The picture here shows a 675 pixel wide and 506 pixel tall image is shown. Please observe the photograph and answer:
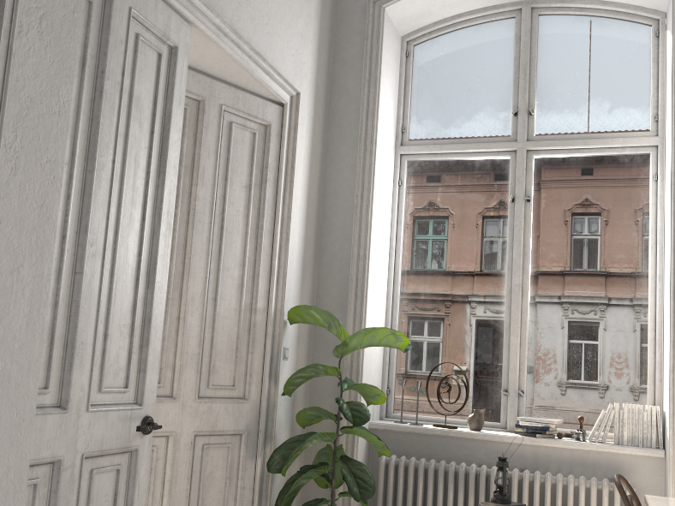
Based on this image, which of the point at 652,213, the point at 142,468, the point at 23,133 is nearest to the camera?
the point at 23,133

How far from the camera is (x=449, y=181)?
541cm

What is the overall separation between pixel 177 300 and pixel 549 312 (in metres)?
2.50

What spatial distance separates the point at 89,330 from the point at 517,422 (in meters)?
3.11

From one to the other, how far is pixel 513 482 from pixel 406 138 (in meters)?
2.48

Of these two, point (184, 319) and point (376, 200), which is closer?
point (184, 319)

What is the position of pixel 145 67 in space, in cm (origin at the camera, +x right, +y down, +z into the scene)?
(-82, -79, 322)

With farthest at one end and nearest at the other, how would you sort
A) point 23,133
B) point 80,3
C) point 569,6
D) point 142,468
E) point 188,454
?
point 569,6 → point 188,454 → point 142,468 → point 80,3 → point 23,133

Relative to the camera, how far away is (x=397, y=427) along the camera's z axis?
194 inches

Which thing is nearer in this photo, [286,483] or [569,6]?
[286,483]

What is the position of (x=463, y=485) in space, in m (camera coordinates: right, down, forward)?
(0.77, 1.42, 4.65)

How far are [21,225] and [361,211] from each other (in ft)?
9.28

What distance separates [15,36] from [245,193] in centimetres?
197

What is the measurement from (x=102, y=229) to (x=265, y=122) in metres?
1.72

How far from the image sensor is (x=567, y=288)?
503 centimetres

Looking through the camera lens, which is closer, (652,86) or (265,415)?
(265,415)

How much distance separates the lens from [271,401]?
14.3ft

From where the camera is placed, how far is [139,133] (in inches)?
125

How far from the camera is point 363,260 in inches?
196

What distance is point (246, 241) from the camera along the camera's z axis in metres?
4.29

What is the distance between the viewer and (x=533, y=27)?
5.37 meters

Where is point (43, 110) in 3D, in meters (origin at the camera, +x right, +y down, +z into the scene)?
(-1.00, -0.48, 2.57)

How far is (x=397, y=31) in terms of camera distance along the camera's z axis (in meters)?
5.53
